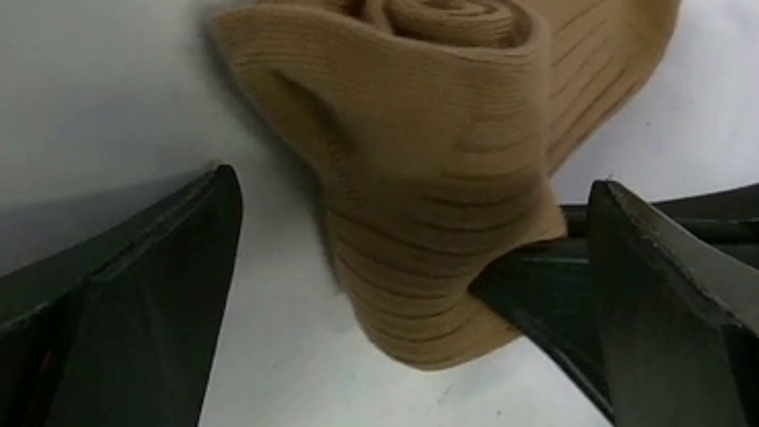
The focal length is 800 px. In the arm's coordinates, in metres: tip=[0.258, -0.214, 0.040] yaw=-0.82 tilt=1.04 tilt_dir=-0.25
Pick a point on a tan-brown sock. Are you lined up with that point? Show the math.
Tan-brown sock: at (407, 92)
Going straight down, the gripper lands at: (401, 189)
Gap right in the image ≈ -0.007 m
Gap up in the image ≈ 0.023 m
Image right, in the arm's axes = (cos(yaw), sin(yaw)) = (cos(-0.82), sin(-0.82)) = (0.682, -0.731)
Image up, in the arm's axes = (-sin(yaw), cos(yaw)) = (0.731, 0.682)
Move = gap right × image right + gap up × image up = -0.007 × (0.682, -0.731) + 0.023 × (0.731, 0.682) = (0.012, 0.021) m
New position = tip + move = (0.258, -0.214) + (0.012, 0.021) = (0.270, -0.193) m
Distance to move = √(0.012² + 0.021²) = 0.024 m
Lined up (within 0.02 m)? 0.024 ≥ 0.02, so no
